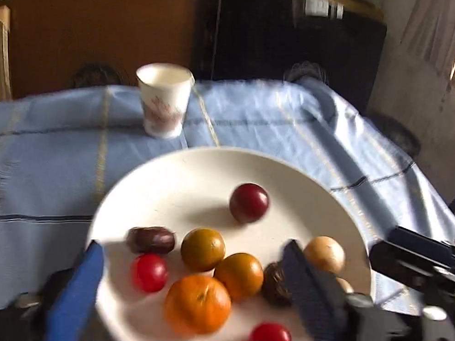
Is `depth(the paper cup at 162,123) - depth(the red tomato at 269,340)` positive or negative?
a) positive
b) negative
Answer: a
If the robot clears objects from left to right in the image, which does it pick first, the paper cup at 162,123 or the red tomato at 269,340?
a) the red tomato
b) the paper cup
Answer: b
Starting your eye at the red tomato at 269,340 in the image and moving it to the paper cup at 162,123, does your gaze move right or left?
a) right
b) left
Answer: b
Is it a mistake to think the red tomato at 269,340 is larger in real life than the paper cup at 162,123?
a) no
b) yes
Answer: b
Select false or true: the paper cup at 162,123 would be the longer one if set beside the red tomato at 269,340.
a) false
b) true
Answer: b
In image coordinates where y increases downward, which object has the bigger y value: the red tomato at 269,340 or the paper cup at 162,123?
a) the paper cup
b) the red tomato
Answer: b
